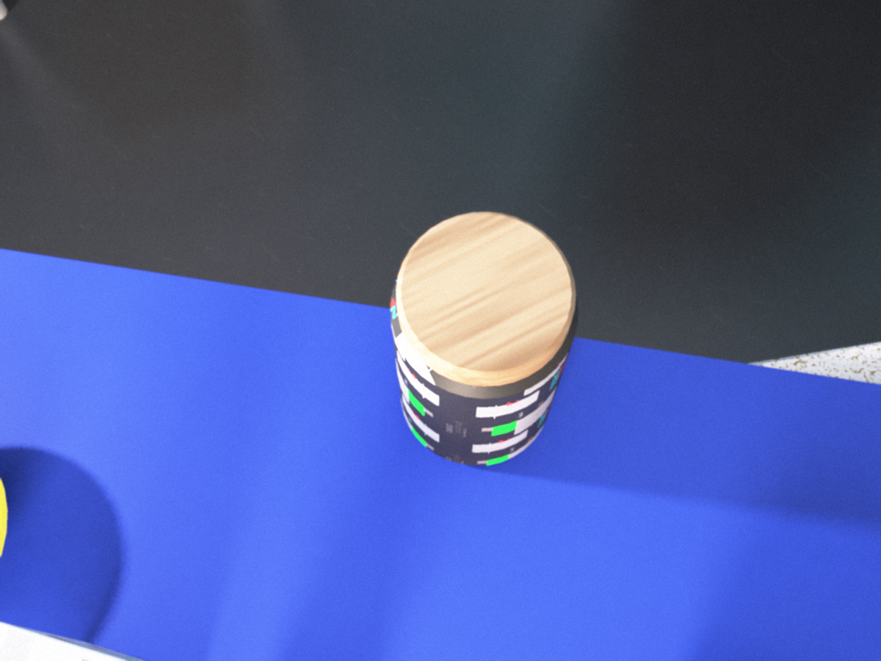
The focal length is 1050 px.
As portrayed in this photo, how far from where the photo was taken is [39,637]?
42.2 centimetres

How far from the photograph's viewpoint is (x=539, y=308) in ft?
1.42

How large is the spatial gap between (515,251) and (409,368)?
0.223ft

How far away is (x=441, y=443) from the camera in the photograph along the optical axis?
0.53 m

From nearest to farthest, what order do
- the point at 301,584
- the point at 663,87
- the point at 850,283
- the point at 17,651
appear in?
the point at 17,651, the point at 301,584, the point at 850,283, the point at 663,87

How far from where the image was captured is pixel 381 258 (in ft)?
4.63

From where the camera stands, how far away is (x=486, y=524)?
21.62 inches

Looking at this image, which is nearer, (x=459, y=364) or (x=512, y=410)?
(x=459, y=364)

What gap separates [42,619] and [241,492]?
0.12 meters

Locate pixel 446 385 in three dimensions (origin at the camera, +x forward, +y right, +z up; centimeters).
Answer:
(44.1, 0.2, -2.3)

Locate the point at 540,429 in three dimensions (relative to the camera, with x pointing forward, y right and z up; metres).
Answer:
(0.554, 0.053, -0.052)

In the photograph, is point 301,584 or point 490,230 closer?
point 490,230

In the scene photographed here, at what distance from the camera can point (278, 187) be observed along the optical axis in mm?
1449

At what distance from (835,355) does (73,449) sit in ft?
1.37

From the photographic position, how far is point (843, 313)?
1.38 meters

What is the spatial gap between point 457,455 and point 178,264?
95.3cm

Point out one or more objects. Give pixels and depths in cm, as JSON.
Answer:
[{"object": "jar", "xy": [481, 335], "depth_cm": 42.9}]

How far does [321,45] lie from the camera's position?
1530 millimetres
